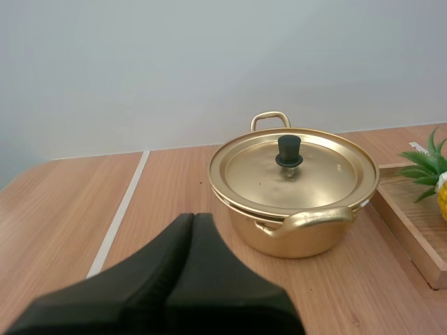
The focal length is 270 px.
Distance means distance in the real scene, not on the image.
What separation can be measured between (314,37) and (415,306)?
36.2 centimetres

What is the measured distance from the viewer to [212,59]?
0.421m

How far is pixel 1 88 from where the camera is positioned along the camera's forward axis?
44.0 centimetres

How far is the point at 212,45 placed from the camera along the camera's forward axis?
0.410 meters

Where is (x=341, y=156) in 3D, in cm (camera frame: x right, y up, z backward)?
(12.4, 1.1, -29.8)

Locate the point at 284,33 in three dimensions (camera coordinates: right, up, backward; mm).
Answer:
(84, 199, -402)

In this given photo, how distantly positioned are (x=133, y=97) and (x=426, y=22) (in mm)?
467

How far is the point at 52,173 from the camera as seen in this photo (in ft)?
1.543

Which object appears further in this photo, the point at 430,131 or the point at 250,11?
the point at 430,131

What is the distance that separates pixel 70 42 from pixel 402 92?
540mm

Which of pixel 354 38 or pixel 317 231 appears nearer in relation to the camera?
pixel 317 231

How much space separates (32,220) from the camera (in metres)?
0.364

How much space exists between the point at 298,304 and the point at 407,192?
0.667 feet

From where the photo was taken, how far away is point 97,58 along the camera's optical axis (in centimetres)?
41.8

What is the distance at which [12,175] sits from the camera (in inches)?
20.92

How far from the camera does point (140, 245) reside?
0.308 m

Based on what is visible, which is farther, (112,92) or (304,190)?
(112,92)
